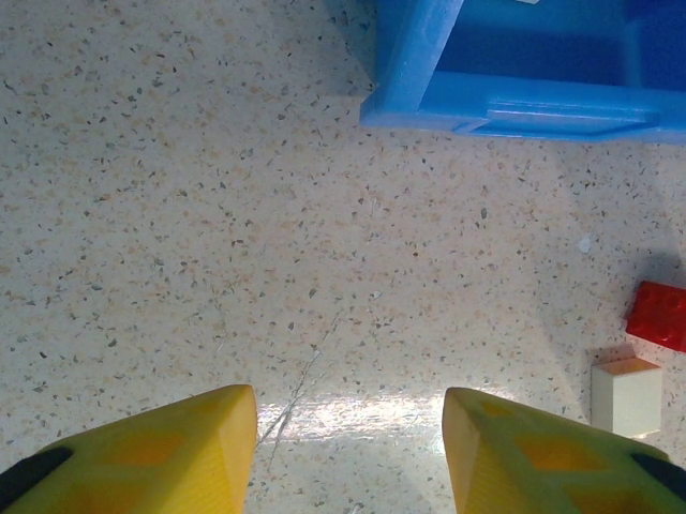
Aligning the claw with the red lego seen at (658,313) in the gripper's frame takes 16.5 cm to the right and 5.4 cm down.
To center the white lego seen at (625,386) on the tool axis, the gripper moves 15.0 cm to the right and 9.1 cm down.
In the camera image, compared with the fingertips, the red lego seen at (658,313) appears higher.
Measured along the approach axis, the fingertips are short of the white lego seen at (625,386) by 10.3 cm.
